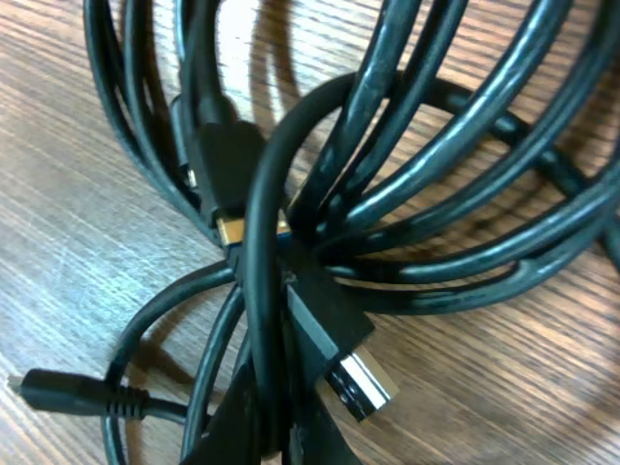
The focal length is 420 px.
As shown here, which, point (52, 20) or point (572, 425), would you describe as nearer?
point (572, 425)

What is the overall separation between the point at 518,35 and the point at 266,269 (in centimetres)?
5.9

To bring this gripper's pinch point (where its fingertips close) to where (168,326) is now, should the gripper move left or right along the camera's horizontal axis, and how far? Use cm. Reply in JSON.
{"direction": "left", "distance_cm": 3.9}

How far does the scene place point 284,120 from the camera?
0.076 meters

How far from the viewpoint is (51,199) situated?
0.148 meters

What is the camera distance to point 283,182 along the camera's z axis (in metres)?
0.074

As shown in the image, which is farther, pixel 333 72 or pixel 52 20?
pixel 52 20

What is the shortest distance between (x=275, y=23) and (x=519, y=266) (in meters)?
0.088

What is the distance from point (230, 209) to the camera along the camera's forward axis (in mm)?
79

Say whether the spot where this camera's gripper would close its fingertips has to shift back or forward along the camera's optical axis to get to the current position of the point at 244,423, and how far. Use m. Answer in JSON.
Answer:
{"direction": "back", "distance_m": 0.029}

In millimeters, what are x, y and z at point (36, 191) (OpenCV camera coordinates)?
(-104, -15, 150)

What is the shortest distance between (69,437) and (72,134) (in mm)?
116

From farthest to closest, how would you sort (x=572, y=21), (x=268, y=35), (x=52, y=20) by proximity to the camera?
1. (x=52, y=20)
2. (x=268, y=35)
3. (x=572, y=21)

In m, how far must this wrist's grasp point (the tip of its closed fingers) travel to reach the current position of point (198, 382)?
0.033

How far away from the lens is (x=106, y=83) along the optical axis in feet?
0.408

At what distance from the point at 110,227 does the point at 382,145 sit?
101 millimetres

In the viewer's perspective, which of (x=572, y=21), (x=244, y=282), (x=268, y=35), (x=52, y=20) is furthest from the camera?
(x=52, y=20)

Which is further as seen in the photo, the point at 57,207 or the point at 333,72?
the point at 57,207

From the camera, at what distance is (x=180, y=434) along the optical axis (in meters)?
0.138

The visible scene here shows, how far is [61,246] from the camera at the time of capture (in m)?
0.148

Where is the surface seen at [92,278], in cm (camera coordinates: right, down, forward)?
(-7.9, 1.7, 14.5)

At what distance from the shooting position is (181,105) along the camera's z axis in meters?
0.101

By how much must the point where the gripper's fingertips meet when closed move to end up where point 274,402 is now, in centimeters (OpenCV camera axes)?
(0.2, -0.3, -1.8)

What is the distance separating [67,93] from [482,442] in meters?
0.168

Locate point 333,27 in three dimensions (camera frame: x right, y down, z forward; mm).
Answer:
(6, -54, 111)

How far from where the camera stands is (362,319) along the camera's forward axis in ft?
0.261

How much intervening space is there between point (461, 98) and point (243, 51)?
0.203ft
